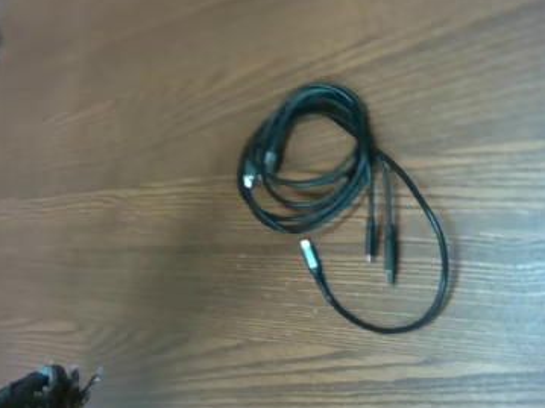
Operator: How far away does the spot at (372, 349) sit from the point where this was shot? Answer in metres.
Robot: 0.390 m
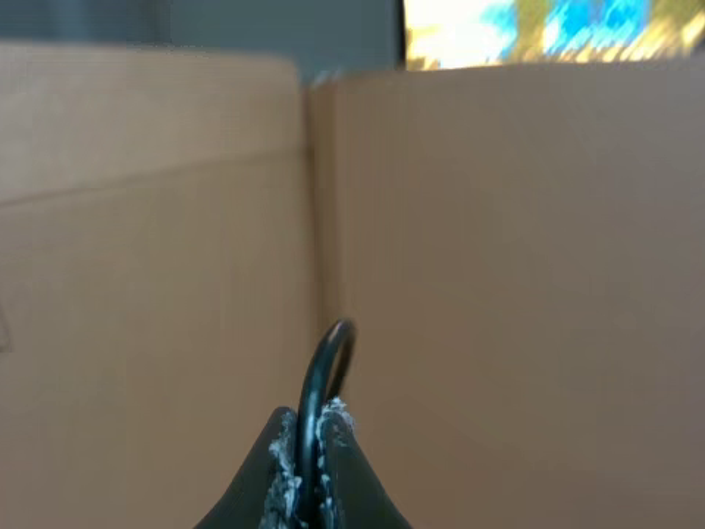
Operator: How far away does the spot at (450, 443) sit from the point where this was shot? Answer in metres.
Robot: 0.755 m
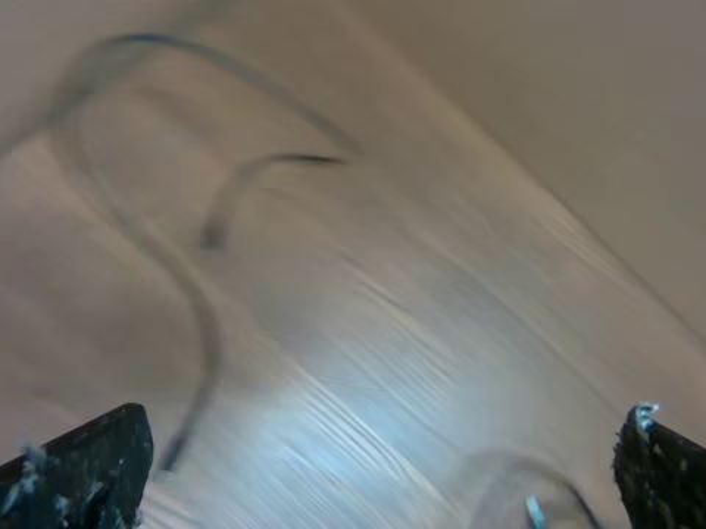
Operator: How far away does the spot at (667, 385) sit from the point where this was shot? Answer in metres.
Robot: 0.586 m
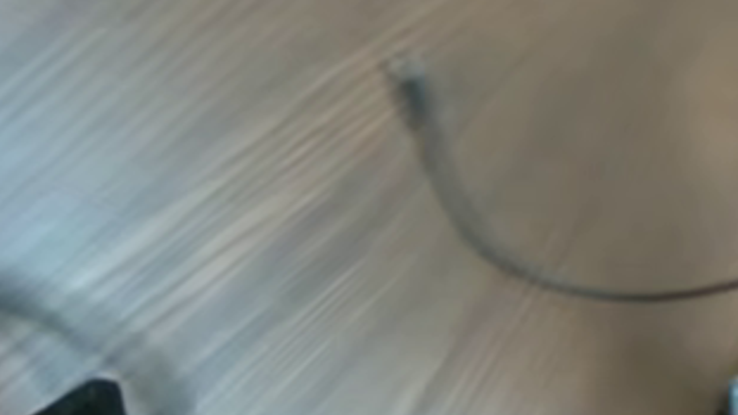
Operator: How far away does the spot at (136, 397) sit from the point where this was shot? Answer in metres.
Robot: 0.374 m
